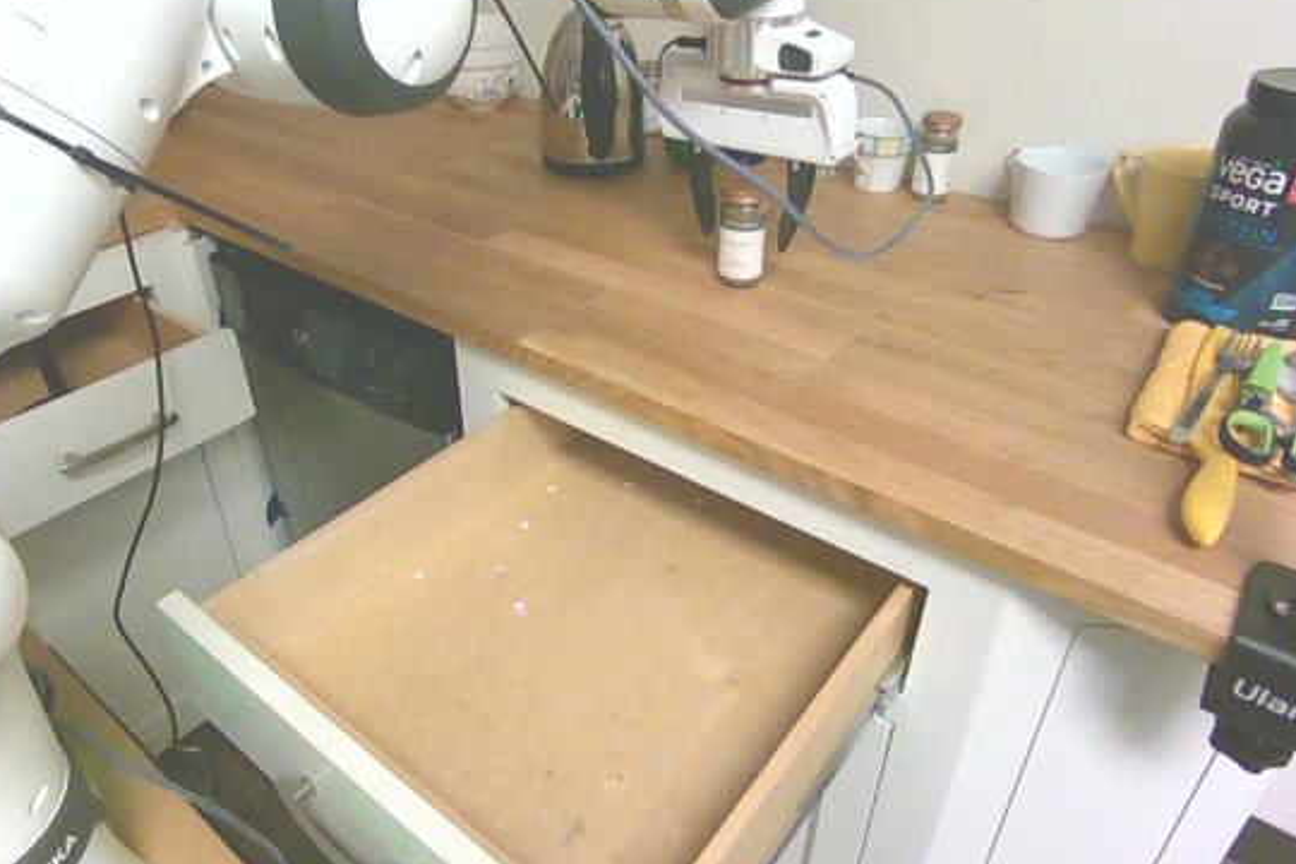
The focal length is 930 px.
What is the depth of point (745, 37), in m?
0.799
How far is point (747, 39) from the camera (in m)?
0.799
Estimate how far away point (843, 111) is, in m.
0.801
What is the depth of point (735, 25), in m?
0.798
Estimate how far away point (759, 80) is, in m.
0.828
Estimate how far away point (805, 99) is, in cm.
81.6
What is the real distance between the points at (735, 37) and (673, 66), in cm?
9.6
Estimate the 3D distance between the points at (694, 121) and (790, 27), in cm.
13.2
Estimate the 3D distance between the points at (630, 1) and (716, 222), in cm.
26.5
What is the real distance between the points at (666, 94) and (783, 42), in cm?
14.8
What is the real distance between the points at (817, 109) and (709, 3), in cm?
15.3
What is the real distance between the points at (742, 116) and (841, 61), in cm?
10.4
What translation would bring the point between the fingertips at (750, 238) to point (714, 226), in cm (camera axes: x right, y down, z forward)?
-3.4, -1.5, 1.7
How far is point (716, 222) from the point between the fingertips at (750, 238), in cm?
4.1
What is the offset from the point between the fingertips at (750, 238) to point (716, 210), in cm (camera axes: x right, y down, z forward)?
-3.2, -3.1, 1.1
